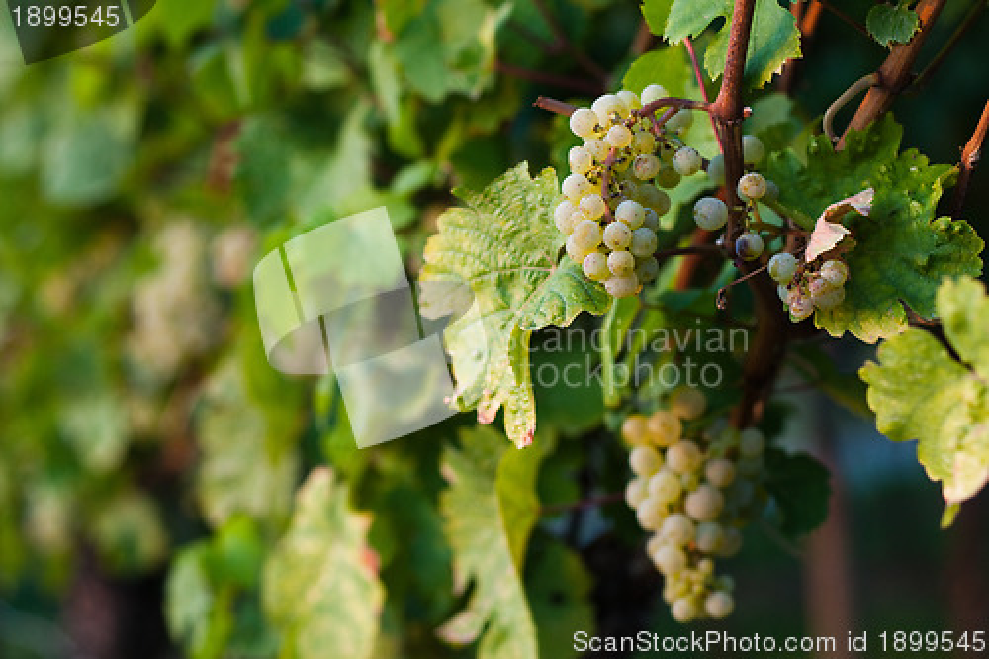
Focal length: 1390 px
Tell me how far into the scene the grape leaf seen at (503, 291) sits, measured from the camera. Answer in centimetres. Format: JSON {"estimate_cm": 65.8}
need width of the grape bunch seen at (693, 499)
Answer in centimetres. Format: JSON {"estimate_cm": 7.4}
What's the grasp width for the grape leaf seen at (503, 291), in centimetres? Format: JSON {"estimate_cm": 8.9}
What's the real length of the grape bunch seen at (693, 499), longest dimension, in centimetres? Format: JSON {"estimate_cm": 12.4}
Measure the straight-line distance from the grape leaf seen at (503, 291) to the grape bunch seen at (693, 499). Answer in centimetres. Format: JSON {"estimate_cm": 17.3}
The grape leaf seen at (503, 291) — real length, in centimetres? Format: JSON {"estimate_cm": 12.6}
